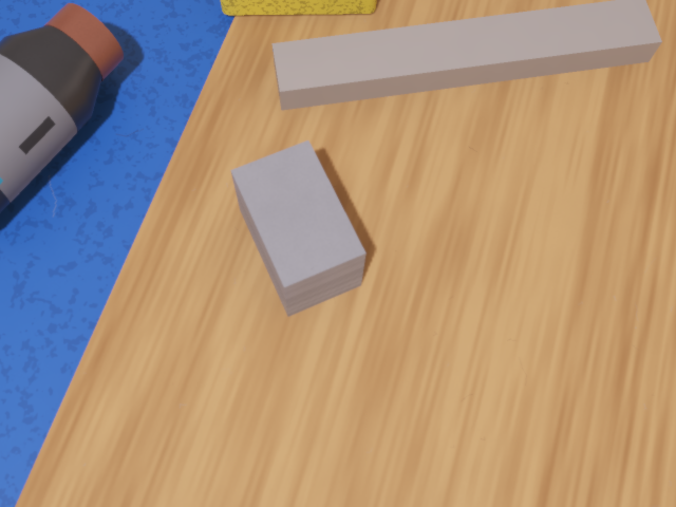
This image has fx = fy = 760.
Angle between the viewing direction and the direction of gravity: 22 degrees
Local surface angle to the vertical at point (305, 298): 0 degrees
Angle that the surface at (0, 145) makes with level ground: 48 degrees
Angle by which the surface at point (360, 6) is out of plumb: 0 degrees
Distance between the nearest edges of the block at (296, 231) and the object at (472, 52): 0.036 m
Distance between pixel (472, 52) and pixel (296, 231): 0.117 m
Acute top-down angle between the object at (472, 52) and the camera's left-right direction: 9 degrees
